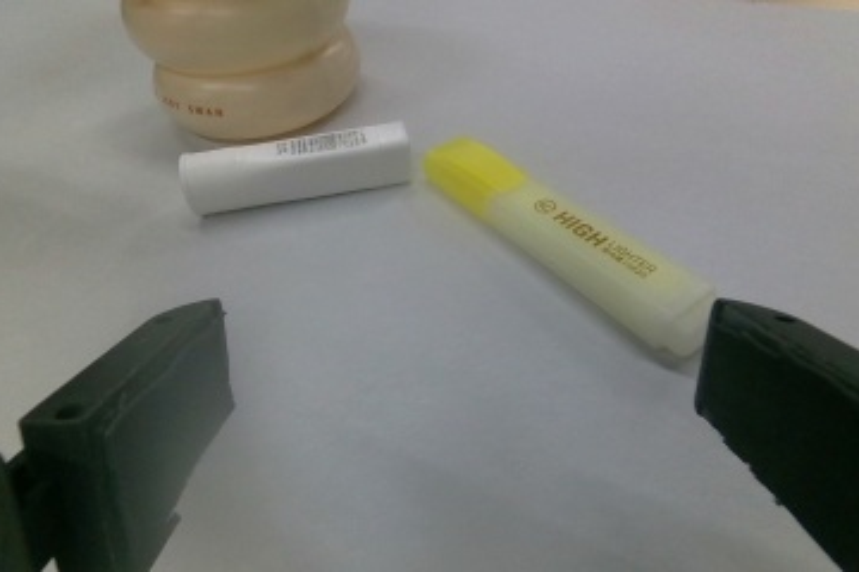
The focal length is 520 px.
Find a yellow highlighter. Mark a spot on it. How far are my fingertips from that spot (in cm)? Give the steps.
Where the fingertips would meet: pixel (455, 315), depth ≈ 11.2 cm
Yellow highlighter: pixel (652, 294), depth ≈ 14.3 cm
Forward = object depth − fingertip depth = 14.3 − 11.2 = 3.1 cm
Right of the fingertips ≈ 5.7 cm
Down from the fingertips ≈ -0.4 cm
Total distance = √(forward² + right² + down²) = √(3.1² + 5.7² + (-0.4)²) = 6.5 cm
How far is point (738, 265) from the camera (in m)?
0.167
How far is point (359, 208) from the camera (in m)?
0.204
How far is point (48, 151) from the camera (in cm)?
25.9
